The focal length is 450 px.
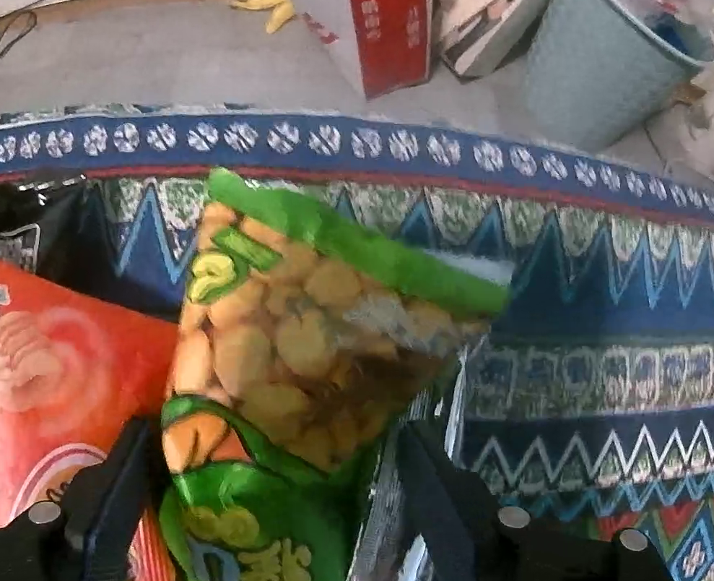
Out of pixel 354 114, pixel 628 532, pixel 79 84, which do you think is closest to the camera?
pixel 628 532

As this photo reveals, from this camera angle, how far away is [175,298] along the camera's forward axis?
14.2 cm

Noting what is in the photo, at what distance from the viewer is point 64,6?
578mm

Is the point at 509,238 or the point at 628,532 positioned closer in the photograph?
the point at 628,532

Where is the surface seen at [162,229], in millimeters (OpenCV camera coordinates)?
(-65, -22, 140)

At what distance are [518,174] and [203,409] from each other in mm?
129

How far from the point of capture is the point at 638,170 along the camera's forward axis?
158 millimetres

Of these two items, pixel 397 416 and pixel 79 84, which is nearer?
pixel 397 416

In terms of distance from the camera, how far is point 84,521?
6.1 cm

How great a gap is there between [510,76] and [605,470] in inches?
25.71

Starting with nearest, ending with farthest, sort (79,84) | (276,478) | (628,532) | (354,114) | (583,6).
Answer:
(628,532) < (276,478) < (354,114) < (583,6) < (79,84)

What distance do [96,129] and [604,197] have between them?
19.3 cm

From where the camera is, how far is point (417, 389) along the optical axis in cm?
9.6

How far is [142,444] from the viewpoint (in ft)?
0.29

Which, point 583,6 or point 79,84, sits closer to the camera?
point 583,6

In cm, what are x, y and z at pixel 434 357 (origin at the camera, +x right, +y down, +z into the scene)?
(1.6, 1.3, 9.0)

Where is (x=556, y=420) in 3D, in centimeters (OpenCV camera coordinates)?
(7.7, 4.7, 15.2)

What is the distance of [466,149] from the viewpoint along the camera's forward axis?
0.486 feet

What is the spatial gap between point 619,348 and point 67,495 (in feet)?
0.61

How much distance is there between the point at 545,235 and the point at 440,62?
22.92 inches

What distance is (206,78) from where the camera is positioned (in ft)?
1.93

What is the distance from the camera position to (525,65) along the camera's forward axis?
2.039ft
